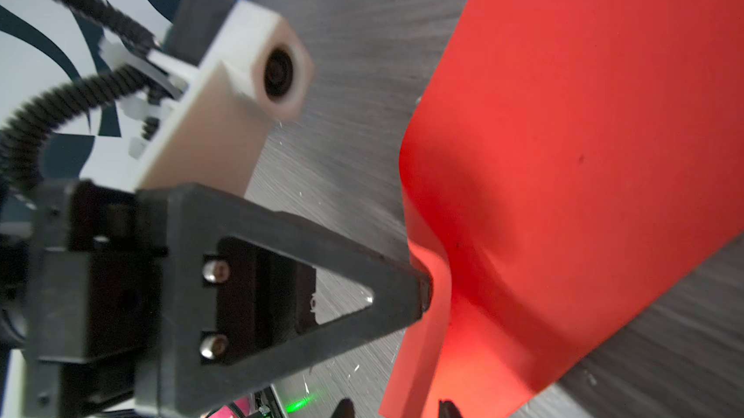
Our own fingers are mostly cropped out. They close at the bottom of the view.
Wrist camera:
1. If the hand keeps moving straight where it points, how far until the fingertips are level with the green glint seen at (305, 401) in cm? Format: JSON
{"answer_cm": 14.9}
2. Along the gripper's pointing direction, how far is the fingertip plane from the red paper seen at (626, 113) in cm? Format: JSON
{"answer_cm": 1.5}
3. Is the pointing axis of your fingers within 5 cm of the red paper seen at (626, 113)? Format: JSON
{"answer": false}
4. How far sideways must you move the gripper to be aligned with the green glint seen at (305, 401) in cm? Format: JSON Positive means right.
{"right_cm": -9.6}
